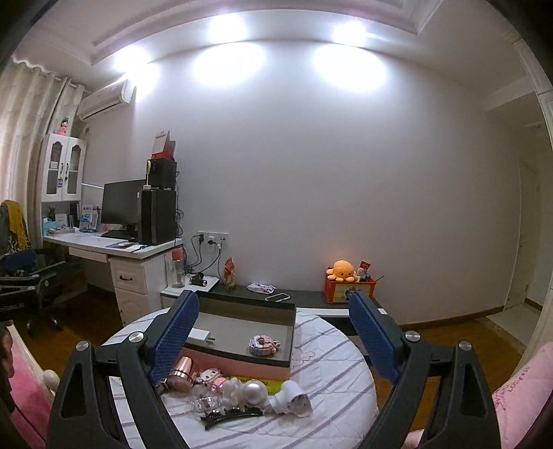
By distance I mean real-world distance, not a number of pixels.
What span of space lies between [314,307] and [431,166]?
58.00 inches

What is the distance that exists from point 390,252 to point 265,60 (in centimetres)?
184.5

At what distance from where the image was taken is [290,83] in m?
1.33

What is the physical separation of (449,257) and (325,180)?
4.422 feet

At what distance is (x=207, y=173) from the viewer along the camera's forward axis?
1.47 meters

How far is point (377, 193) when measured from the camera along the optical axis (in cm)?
140.3

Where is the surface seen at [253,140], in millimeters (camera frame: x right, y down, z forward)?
(-131, -692, 1416)

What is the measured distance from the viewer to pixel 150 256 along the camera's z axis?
45.13 inches

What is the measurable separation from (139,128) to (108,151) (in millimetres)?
439

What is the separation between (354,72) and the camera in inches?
49.99

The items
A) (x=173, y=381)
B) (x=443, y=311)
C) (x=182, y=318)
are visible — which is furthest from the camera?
(x=443, y=311)

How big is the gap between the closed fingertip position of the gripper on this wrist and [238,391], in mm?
229

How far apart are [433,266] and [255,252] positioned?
1515mm

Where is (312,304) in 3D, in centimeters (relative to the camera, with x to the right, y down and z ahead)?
(25.3, 43.0, 128.8)

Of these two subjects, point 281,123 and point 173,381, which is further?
point 281,123

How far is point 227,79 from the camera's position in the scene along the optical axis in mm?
1358

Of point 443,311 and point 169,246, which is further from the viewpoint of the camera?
point 443,311

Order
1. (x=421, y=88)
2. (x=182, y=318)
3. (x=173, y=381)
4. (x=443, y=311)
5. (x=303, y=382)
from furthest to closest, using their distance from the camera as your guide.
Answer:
(x=443, y=311), (x=421, y=88), (x=303, y=382), (x=173, y=381), (x=182, y=318)

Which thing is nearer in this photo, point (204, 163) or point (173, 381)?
point (173, 381)

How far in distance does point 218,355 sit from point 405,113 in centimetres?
196.5

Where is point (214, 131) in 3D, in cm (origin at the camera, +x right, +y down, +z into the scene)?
(-43.6, -79.3, 142.6)

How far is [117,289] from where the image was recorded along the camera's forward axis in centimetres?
107.1

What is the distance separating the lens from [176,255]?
126.5 centimetres

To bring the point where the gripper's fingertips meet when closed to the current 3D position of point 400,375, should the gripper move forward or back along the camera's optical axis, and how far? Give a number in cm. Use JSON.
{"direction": "back", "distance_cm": 7.8}

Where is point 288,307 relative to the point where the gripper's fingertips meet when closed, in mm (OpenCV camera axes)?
(41, 144, 393)

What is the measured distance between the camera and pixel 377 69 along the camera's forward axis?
1.24 meters

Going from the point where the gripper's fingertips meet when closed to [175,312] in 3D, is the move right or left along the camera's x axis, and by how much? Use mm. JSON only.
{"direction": "left", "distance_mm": 46}
